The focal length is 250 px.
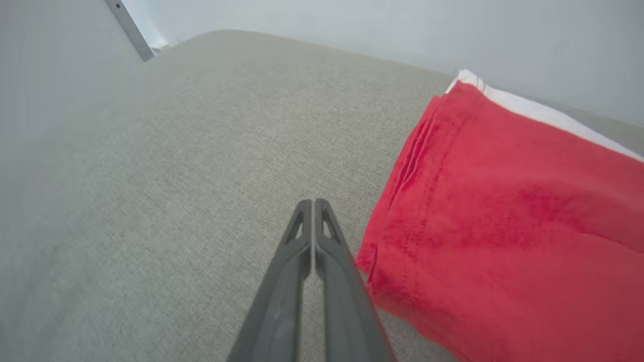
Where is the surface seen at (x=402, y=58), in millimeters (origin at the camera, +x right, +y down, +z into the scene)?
(150, -267, 456)

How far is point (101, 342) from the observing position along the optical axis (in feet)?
0.535

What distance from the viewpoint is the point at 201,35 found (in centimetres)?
46.4

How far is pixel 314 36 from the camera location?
531mm

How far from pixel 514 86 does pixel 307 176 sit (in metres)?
0.405

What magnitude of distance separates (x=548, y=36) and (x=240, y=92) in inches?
16.55

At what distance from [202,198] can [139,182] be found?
3.04 inches

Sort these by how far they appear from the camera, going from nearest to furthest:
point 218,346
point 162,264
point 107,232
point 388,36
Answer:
point 218,346, point 162,264, point 107,232, point 388,36

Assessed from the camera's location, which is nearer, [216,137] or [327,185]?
[327,185]

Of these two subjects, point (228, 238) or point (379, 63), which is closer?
point (228, 238)

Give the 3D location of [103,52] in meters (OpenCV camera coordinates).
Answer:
(-0.720, -0.486, 0.769)

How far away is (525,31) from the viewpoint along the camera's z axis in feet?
1.081

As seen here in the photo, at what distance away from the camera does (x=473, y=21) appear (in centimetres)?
35.8

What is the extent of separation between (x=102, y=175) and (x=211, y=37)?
333 millimetres

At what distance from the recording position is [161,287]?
0.171 m

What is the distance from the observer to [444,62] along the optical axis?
420 millimetres

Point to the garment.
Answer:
(513, 225)

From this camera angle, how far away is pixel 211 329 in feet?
0.501
